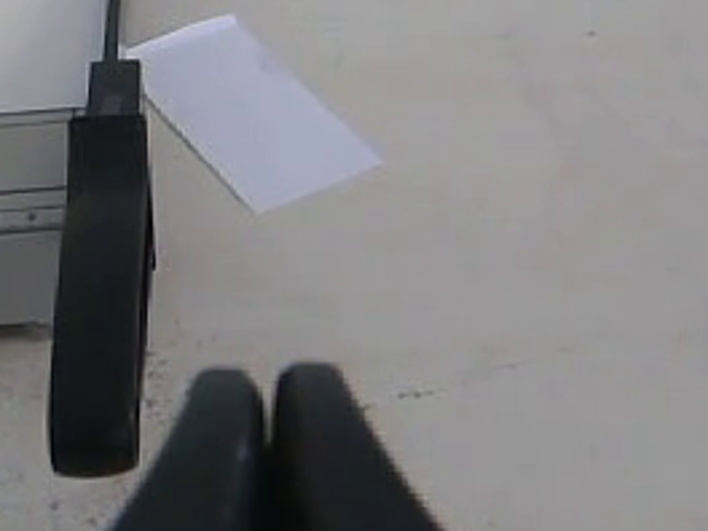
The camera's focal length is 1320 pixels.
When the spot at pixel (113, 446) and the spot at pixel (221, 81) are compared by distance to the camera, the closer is the spot at pixel (113, 446).
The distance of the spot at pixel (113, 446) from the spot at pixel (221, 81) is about 23.1 centimeters.
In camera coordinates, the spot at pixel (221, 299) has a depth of 38.9 centimeters.
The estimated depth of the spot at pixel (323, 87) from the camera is 46.9 centimeters.
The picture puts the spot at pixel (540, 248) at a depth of 40.6 centimeters.
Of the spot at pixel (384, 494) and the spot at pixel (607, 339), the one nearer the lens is the spot at pixel (384, 494).
